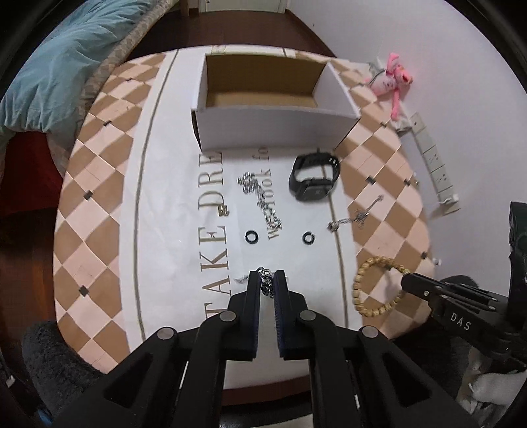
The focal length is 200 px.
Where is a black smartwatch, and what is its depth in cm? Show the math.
Location: (310, 189)
Edge pixels: (292, 169), (334, 183)
Size in pixels = sqrt((334 - 292)^2 + (183 - 169)^2) = 44 px
Real size: about 5.2 cm
Distance from the camera = focal length * real size / size in pixels = 200 * 5.2 / 44 = 23.6 cm
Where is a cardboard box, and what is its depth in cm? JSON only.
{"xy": [251, 100], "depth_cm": 25.8}
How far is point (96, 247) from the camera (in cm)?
17.5
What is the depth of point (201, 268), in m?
0.194
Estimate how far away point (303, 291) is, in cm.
20.6
